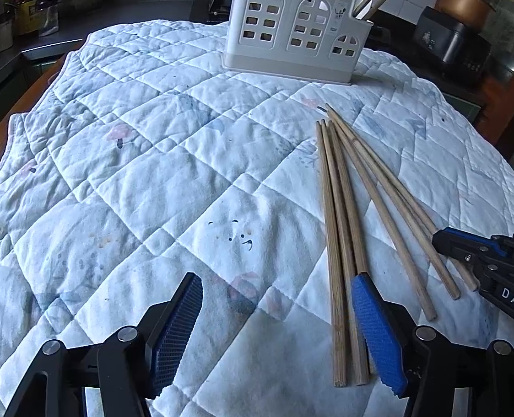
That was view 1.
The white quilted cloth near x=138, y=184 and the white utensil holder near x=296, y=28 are 27.2 centimetres apart.
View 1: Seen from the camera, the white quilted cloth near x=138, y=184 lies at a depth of 18.7 centimetres.
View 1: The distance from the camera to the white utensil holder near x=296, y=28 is 30.2 centimetres.
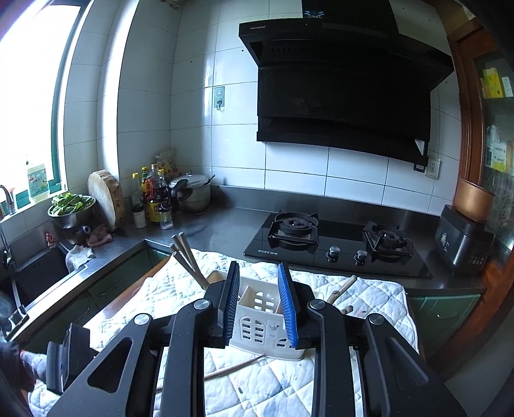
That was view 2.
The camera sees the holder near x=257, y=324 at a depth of 27.8 centimetres.
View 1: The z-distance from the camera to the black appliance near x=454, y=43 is 69.4 centimetres.
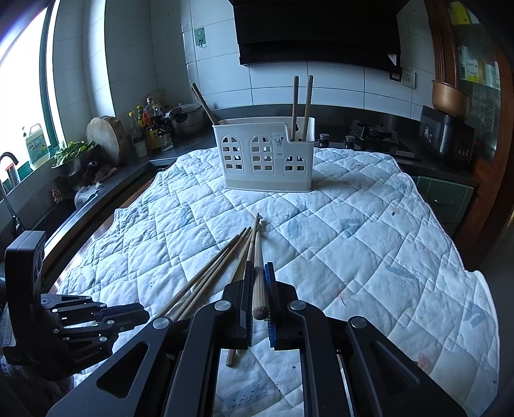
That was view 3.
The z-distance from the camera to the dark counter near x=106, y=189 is 60.8 centimetres.
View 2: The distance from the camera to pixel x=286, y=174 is 102.7 centimetres.
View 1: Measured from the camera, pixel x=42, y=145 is 19.7 centimetres away.
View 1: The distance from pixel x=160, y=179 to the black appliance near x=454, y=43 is 108.1 centimetres.
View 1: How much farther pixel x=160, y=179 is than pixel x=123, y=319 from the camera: 6.8 centimetres.
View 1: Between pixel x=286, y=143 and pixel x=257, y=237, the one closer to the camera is pixel x=257, y=237.
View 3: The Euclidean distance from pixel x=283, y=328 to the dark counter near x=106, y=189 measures 82.1 centimetres.
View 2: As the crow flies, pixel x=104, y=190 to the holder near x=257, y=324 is 82.4 centimetres.
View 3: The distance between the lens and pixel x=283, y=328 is 6.6 centimetres.
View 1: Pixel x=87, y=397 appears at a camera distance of 9.5 centimetres.
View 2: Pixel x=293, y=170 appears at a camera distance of 100.5 centimetres.
